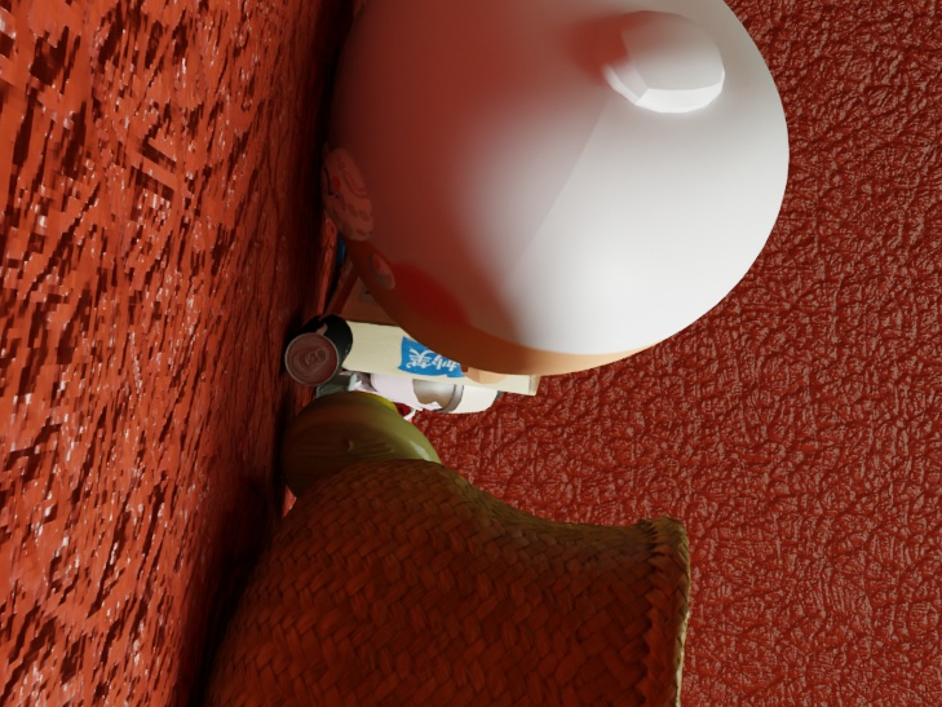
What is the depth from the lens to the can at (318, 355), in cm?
67.8
